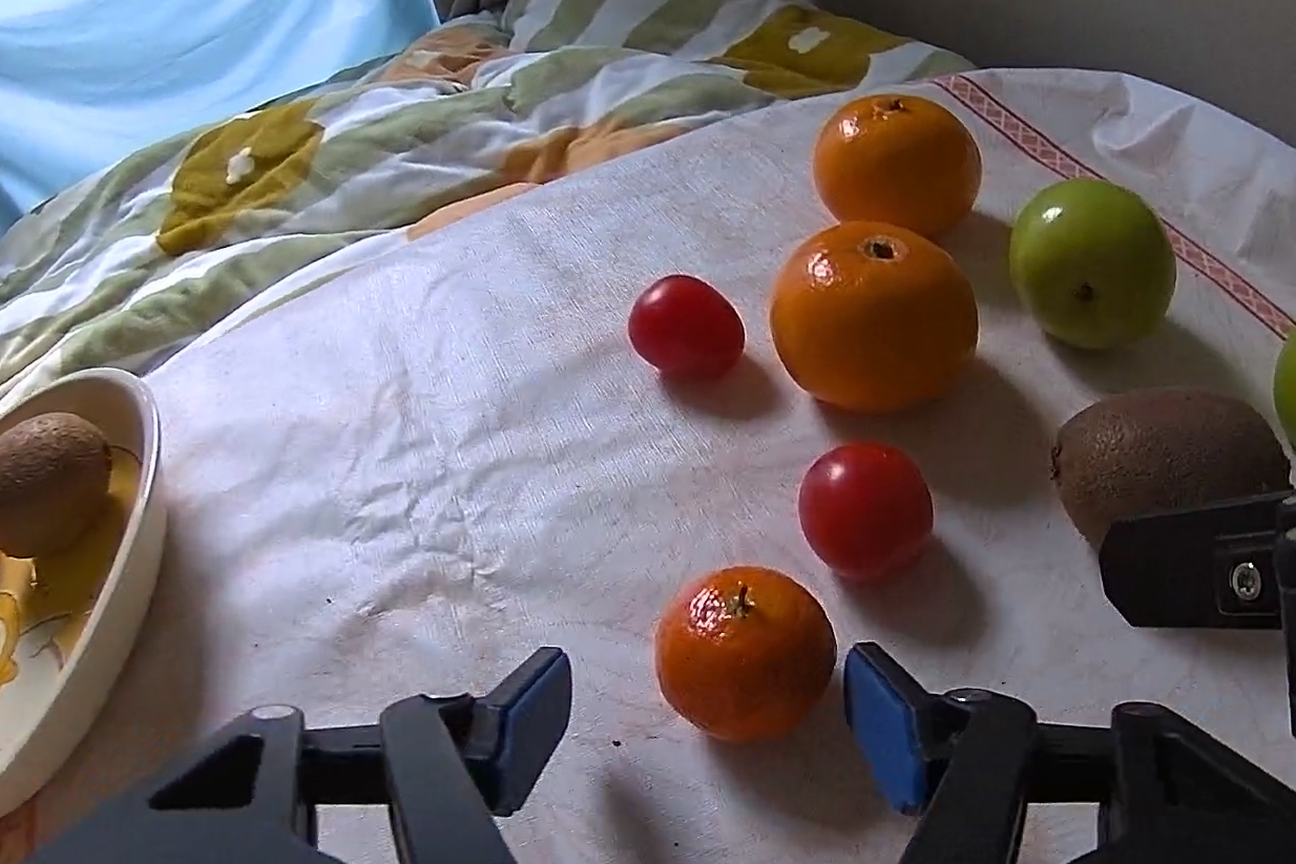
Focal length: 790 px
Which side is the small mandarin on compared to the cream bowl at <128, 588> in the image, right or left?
right
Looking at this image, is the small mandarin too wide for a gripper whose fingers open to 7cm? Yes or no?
No.
